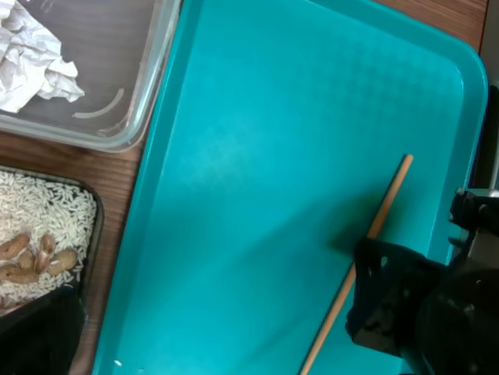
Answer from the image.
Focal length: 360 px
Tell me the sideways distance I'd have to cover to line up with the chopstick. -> right: 12.2 cm
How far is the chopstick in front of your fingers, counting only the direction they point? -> approximately 22.4 cm
